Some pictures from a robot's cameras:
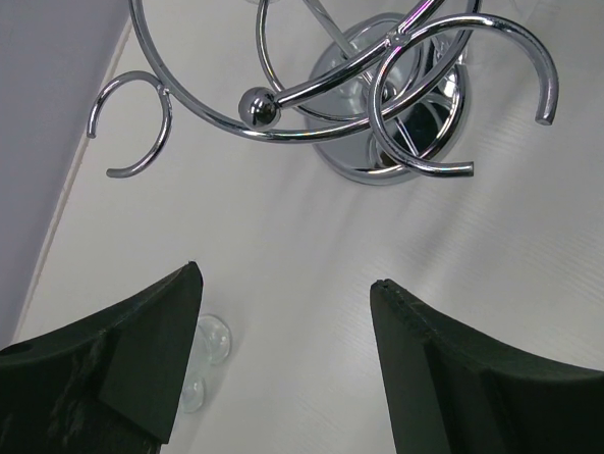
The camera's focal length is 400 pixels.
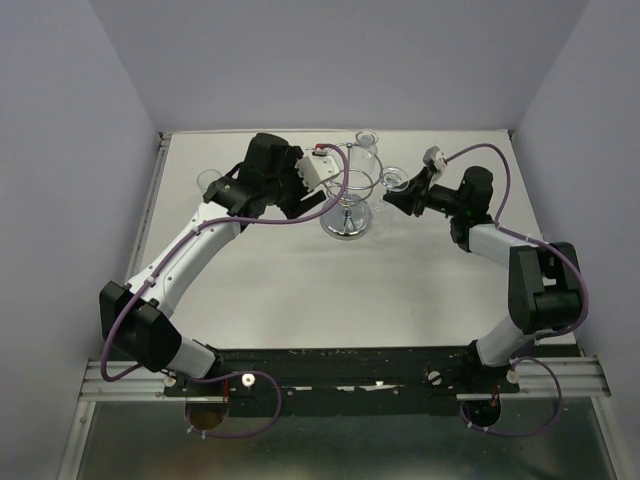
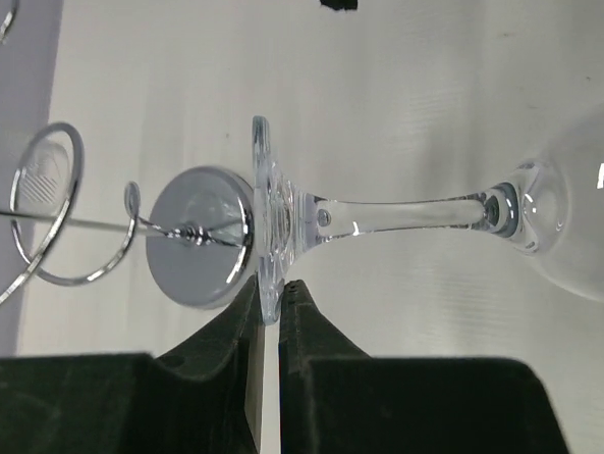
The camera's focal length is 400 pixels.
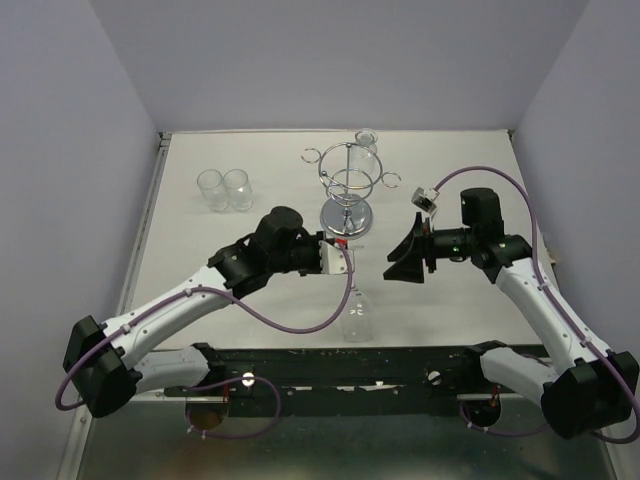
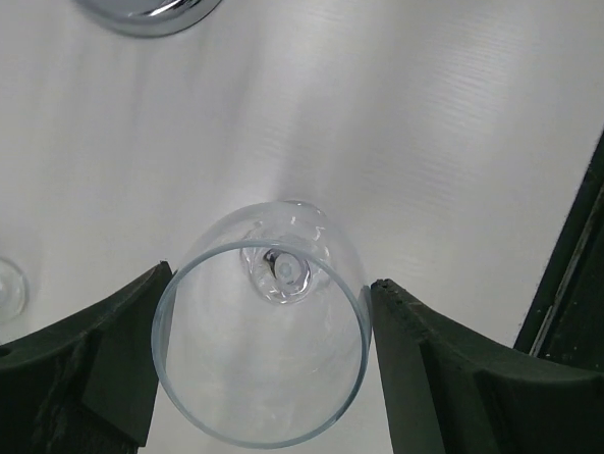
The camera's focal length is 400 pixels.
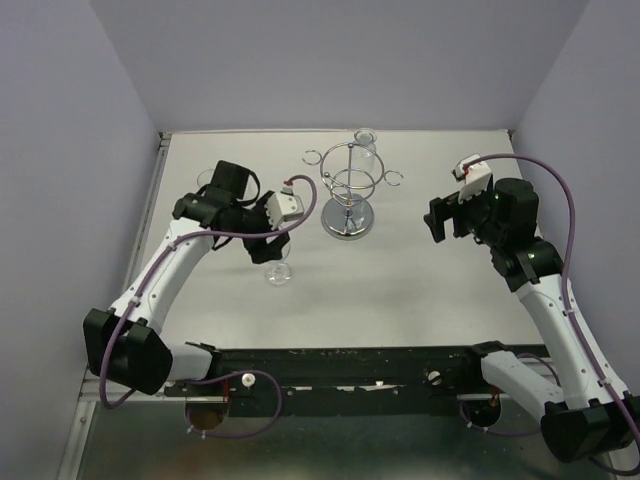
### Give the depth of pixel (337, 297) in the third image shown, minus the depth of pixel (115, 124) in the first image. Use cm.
-15.7

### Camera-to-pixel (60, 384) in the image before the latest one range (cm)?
6.1

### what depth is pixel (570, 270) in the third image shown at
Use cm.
26.2

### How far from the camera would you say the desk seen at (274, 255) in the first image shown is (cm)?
40.7

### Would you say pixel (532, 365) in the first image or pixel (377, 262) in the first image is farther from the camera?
pixel (377, 262) in the first image

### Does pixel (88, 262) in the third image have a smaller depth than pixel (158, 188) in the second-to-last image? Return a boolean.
false

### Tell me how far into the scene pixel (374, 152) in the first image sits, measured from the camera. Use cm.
35.3

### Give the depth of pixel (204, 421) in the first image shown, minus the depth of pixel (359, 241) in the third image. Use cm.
9.8

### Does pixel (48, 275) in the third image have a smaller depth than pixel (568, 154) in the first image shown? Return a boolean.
false

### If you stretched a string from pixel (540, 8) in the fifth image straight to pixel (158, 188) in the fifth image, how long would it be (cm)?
31.3

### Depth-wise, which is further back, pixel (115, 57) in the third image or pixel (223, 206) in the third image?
pixel (115, 57) in the third image

